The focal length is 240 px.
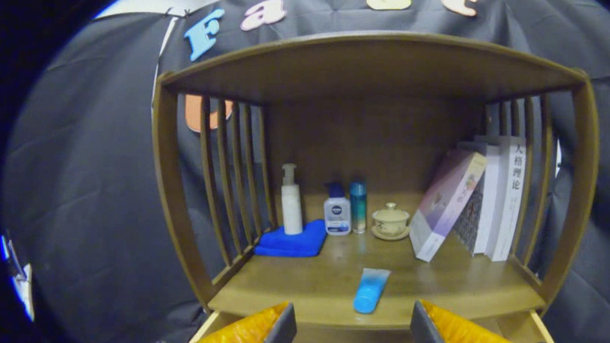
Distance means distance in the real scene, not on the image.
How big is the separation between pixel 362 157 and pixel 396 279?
32.1 centimetres

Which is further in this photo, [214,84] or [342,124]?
[342,124]

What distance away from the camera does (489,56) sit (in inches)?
7.28

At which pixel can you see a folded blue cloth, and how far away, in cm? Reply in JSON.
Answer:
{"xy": [291, 241], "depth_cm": 47.4}

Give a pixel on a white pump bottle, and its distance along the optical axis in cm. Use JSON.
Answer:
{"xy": [291, 201], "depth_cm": 55.4}

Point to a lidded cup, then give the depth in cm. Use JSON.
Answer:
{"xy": [391, 221], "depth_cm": 46.3}

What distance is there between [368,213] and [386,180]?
10.3cm

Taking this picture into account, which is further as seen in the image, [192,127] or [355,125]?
[192,127]

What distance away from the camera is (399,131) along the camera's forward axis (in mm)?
515

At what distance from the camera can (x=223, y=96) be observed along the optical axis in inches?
15.85

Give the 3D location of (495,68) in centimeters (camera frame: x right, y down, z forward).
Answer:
(22.8, -17.5, 21.2)

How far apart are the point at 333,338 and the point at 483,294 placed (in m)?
0.27

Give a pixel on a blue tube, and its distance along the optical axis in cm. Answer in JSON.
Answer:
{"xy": [371, 290], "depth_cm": 27.3}

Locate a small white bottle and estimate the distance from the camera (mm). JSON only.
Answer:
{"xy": [337, 216], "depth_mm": 534}

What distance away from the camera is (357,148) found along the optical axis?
1.789 feet

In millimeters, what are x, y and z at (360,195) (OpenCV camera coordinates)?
(125, 61, 529)

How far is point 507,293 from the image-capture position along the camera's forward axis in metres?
0.21

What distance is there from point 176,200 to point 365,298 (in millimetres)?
291

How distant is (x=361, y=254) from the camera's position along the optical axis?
1.434ft

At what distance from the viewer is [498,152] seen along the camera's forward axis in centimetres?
31.8

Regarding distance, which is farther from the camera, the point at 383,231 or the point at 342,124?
the point at 342,124

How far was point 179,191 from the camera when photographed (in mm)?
300
